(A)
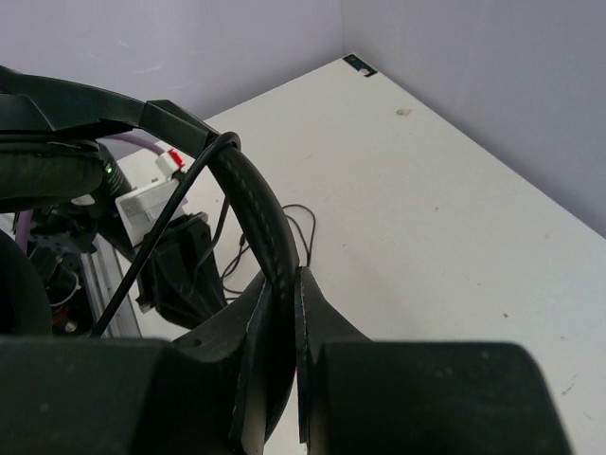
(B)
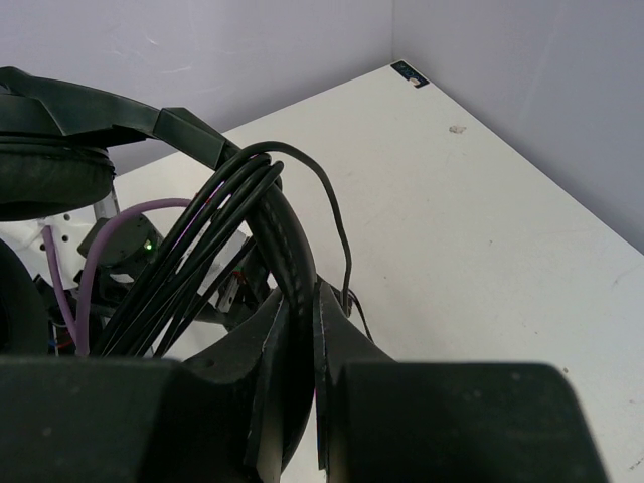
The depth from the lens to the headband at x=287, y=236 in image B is 12 centimeters.
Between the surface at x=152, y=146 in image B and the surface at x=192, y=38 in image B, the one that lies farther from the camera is the surface at x=152, y=146 in image B.
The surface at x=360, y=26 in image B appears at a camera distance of 85 centimeters.
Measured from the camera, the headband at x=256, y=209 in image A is 12 centimeters away.
